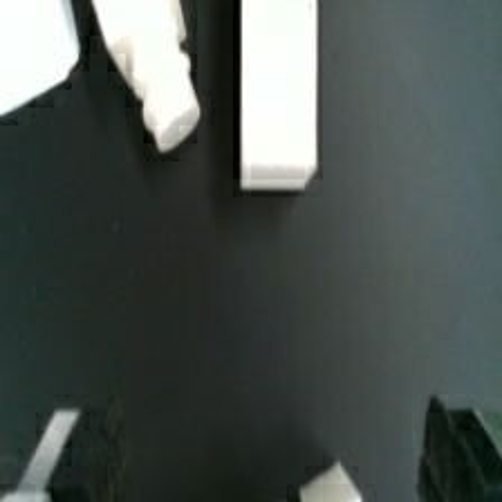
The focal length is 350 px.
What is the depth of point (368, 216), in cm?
17.4
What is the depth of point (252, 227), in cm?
17.1
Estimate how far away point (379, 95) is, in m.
0.177
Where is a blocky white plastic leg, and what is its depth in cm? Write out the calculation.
Location: (279, 36)
Endpoints: (243, 95), (317, 95)
Apparent size = 317 - 243 = 74 px
Real size ≈ 3.0 cm
Depth = focal length · real size / apparent size = 350 · 3.0 / 74 = 14.2 cm
